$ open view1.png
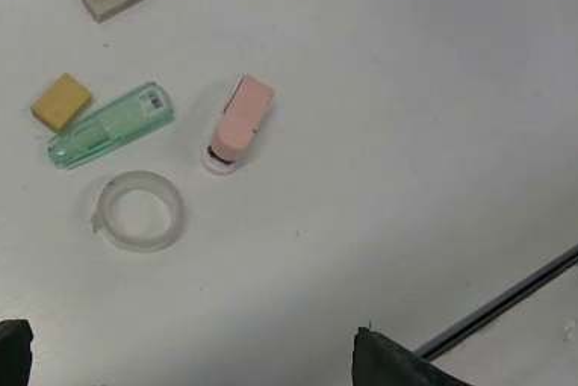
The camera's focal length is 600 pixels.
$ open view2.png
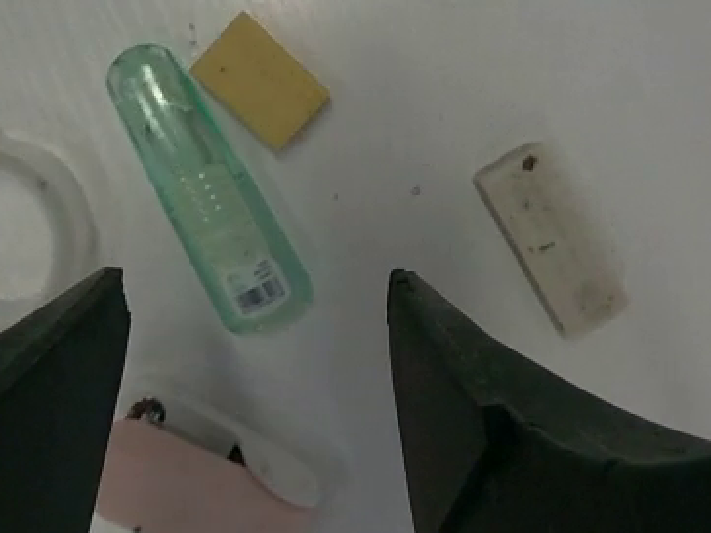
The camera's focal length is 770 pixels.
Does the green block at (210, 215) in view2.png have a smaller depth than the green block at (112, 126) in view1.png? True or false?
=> true
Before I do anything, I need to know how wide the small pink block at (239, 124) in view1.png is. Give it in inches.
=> 1.0
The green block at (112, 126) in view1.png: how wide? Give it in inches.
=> 1.0
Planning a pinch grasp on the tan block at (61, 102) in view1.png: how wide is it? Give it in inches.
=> 1.0
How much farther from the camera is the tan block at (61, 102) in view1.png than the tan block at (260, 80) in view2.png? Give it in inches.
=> 6.4
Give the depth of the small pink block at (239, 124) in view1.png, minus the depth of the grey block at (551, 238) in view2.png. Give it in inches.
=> 6.1
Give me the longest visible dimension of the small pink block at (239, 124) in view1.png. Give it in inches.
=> 2.3
